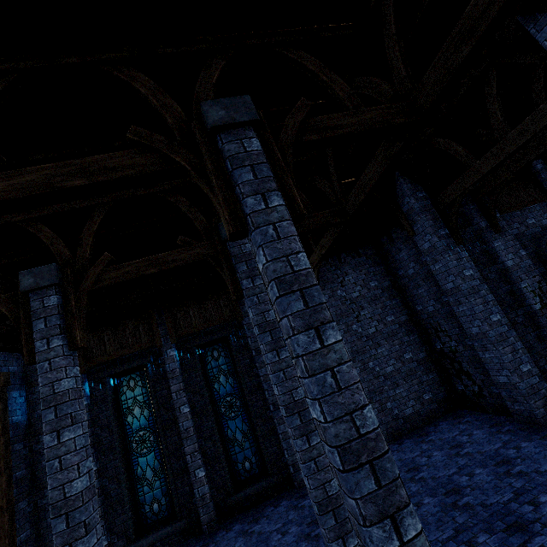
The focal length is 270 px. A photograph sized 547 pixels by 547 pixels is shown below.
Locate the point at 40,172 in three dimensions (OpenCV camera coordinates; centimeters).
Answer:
(-270, -118, 317)

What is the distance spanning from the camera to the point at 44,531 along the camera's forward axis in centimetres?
779

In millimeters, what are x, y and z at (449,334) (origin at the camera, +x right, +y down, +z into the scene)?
(6266, 2180, 9758)

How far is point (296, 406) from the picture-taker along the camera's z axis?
5250 mm

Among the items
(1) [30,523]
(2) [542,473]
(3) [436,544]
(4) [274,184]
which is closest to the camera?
(4) [274,184]

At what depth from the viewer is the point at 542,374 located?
26.1 feet

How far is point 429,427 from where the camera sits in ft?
31.6

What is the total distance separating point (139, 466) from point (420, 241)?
39.3 feet

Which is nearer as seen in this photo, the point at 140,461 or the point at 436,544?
the point at 436,544

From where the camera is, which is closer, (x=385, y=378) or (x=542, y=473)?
(x=542, y=473)

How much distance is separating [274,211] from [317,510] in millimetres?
5167

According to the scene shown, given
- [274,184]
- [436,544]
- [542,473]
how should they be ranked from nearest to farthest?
[274,184]
[436,544]
[542,473]

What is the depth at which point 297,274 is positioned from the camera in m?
2.90

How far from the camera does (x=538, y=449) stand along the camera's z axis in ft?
21.3

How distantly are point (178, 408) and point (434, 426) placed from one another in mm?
8874

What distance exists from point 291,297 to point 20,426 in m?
10.5

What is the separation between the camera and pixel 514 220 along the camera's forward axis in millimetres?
9805

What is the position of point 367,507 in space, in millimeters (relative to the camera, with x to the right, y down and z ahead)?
(774, 1933, 2262)

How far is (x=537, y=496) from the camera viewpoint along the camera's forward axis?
5207 mm

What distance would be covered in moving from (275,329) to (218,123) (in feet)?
12.8

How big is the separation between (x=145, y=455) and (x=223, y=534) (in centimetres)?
338

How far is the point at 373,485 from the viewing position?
91.0 inches
